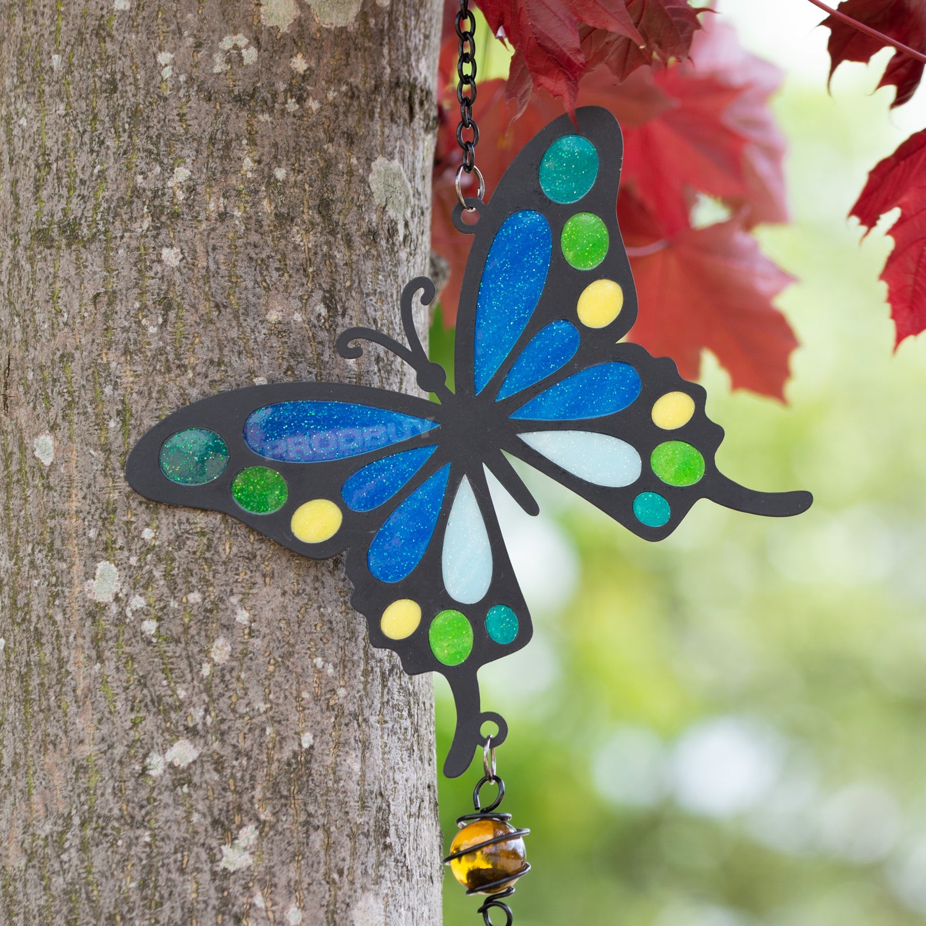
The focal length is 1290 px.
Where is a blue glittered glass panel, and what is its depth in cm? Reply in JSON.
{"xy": [326, 430], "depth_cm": 27.4}
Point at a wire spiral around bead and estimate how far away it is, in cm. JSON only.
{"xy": [505, 882], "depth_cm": 27.6}
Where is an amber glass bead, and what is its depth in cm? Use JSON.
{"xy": [487, 855], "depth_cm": 27.6}
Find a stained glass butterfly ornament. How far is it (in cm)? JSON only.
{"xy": [473, 432], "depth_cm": 28.3}
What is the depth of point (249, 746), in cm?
25.7
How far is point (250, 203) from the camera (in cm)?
28.4
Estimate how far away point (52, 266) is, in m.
0.28
